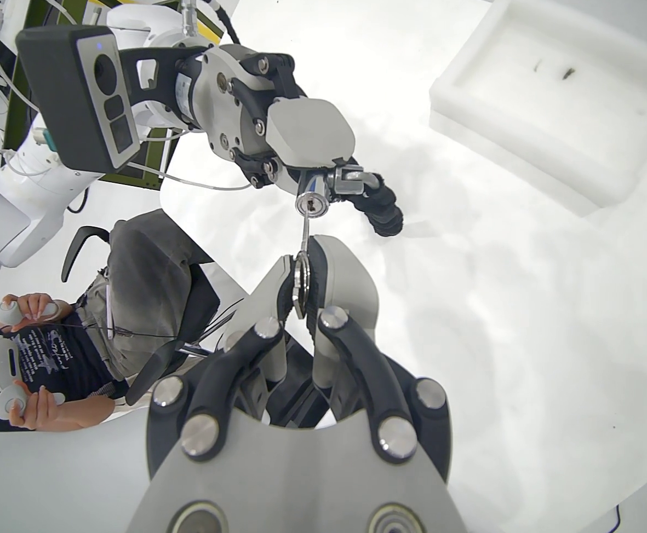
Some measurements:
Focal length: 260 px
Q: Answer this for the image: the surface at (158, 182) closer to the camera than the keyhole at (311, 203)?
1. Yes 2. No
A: 2
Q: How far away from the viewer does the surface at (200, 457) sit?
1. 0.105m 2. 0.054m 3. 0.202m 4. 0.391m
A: 2
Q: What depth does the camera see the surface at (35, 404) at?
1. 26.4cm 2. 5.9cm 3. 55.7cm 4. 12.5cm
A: 3
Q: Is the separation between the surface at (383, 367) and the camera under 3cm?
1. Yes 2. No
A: 2
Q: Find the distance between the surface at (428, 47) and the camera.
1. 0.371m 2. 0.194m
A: 1
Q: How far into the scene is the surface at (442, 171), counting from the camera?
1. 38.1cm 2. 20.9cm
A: 1
